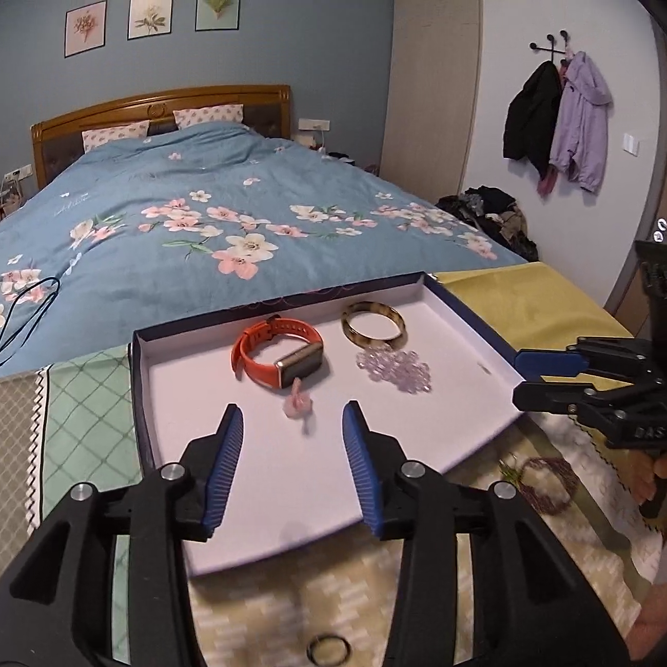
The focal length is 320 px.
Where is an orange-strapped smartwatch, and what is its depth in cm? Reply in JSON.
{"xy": [298, 364], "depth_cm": 22.8}
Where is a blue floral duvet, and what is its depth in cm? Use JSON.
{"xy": [241, 193], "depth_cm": 88.4}
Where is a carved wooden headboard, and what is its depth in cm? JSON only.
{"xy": [267, 105], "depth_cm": 173.2}
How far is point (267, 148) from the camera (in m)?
1.547
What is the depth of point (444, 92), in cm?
148.5
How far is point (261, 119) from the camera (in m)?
1.767
